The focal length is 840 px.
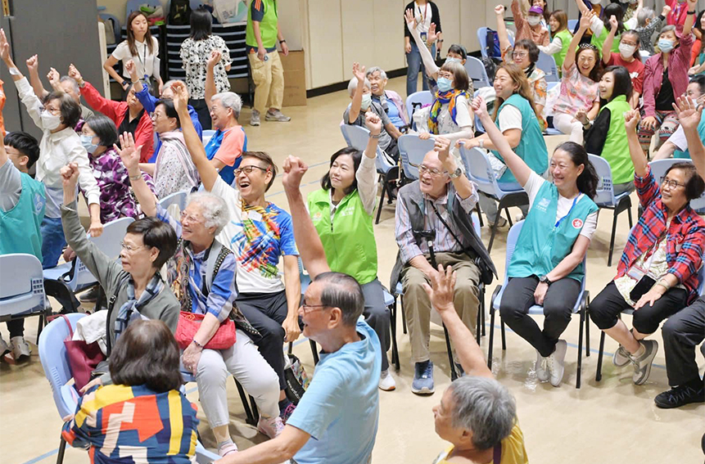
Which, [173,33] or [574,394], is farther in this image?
[173,33]

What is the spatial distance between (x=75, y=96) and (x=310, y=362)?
139 inches

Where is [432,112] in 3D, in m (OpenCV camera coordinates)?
(0.69, -1.03, 7.19)

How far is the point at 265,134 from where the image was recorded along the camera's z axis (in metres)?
11.2

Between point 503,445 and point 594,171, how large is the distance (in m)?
2.76

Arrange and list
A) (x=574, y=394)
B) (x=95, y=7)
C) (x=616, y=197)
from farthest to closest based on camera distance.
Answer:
(x=95, y=7) → (x=616, y=197) → (x=574, y=394)

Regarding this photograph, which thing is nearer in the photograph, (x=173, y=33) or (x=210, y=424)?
(x=210, y=424)

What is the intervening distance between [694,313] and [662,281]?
24 centimetres

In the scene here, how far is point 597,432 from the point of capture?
13.8ft

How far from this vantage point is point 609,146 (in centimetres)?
657

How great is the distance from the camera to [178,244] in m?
4.05

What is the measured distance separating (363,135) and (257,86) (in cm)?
526

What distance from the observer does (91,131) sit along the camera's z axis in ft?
18.9

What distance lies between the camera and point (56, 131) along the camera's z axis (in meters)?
5.81

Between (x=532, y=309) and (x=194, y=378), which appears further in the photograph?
(x=532, y=309)

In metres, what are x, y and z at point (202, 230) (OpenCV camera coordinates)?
(-0.70, -0.01, 3.93)

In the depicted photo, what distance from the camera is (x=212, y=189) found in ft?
15.3

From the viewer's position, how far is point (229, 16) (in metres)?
12.6

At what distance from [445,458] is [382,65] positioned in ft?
43.3

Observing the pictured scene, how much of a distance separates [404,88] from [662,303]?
10.4 m

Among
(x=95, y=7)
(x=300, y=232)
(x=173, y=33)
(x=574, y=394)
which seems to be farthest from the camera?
(x=173, y=33)

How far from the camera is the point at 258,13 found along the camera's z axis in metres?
11.6

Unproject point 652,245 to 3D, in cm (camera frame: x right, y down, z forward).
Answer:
(166, 8, 463)
